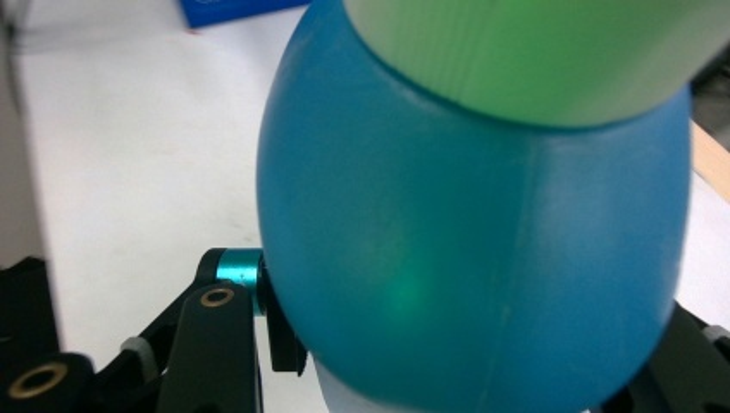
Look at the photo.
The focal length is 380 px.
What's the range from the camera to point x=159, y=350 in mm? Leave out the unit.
78
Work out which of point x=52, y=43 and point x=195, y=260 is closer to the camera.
point x=195, y=260
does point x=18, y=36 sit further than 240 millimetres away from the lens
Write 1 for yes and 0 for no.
1
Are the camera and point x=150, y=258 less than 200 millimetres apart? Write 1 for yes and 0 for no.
0
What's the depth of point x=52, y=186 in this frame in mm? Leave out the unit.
273
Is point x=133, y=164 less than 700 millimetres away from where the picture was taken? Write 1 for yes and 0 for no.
1
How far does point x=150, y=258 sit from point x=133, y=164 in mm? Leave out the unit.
84
